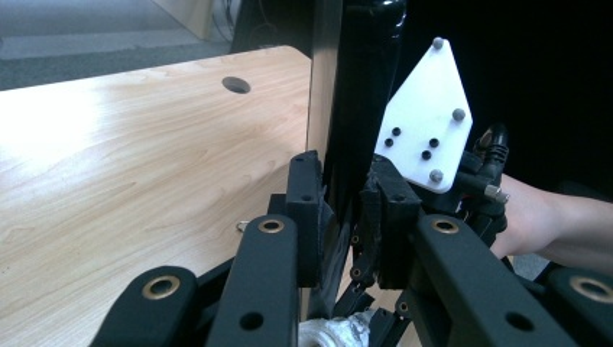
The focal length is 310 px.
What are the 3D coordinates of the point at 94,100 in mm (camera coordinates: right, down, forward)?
(-268, -92, 394)

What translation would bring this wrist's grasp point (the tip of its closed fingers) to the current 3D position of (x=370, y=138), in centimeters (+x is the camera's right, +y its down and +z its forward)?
(0.7, -1.1, -2.9)

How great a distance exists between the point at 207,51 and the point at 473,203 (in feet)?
6.497

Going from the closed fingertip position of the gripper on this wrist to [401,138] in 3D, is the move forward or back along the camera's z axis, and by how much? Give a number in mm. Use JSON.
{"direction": "forward", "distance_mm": 45}

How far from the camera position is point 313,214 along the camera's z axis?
80 millimetres

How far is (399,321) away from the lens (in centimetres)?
18.6

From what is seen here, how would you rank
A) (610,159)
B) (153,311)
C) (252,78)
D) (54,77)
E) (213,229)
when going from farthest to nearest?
(54,77)
(610,159)
(252,78)
(213,229)
(153,311)

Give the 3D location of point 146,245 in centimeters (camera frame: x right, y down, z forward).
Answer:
(-15.0, 6.7, 29.3)

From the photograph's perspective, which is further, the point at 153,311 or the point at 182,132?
the point at 182,132

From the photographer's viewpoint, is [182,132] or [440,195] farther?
[182,132]

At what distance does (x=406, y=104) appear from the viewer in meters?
0.164

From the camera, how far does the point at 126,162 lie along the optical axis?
348 millimetres

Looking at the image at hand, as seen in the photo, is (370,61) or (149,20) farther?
(149,20)

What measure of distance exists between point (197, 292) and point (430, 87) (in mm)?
149

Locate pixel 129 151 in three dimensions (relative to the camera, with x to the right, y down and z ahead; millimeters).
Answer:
(-204, -26, 361)

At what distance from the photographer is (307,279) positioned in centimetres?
8.2

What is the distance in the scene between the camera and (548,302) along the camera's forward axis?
0.198 ft

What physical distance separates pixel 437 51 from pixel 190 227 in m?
0.272

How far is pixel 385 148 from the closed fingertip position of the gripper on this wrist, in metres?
0.058

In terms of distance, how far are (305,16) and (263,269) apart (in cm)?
148.0

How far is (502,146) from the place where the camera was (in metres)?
0.156

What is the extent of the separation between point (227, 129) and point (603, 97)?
0.800 metres

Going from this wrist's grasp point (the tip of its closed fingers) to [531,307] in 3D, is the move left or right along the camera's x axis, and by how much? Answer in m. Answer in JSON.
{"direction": "right", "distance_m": 0.027}

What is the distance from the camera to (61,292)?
0.244 metres

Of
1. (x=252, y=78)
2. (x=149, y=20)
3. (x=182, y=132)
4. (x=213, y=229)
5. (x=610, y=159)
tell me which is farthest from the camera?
(x=149, y=20)

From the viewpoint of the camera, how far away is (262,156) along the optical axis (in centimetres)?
43.6
